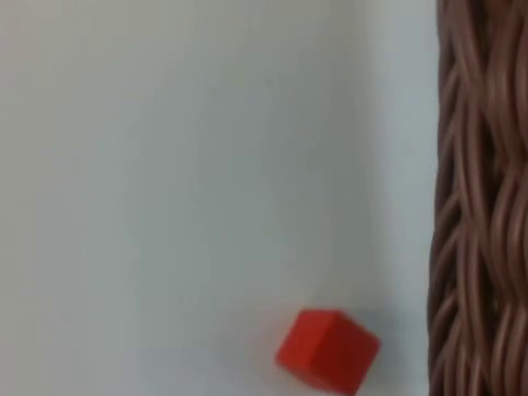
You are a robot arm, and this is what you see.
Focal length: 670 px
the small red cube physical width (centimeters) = 4
